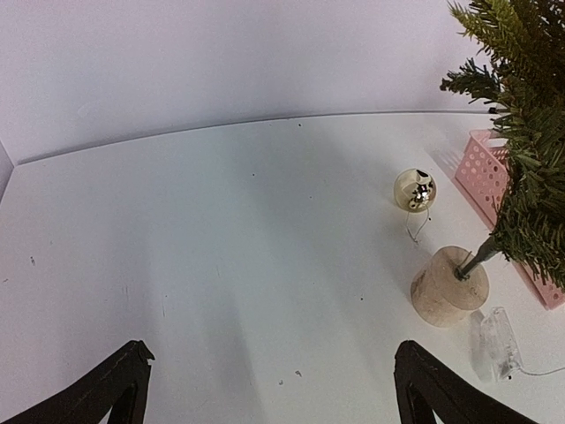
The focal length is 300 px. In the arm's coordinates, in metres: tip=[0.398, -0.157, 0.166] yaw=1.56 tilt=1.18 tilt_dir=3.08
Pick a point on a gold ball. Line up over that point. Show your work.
Gold ball: at (415, 185)
Spot straight below the gripper: (253, 402)
Gap right in the image ≈ 0.186 m
Gap up in the image ≈ 0.225 m
Image right, in the arm's axes = (cos(yaw), sin(yaw)) = (cos(1.56), sin(1.56)) = (0.011, 1.000)
Image up, in the arm's axes = (-sin(yaw), cos(yaw)) = (-1.000, 0.011)
Move = gap right · image right + gap up · image up = 0.186 · (0.011, 1.000) + 0.225 · (-1.000, 0.011) = (-0.223, 0.188) m
Goal = tip + move = (0.398, -0.157) + (-0.223, 0.188) = (0.175, 0.031) m
Distance to move = √((-0.223)² + 0.188²) = 0.292 m
Lined up to begin with (within 0.02 m)? 0.292 ≥ 0.02, so no
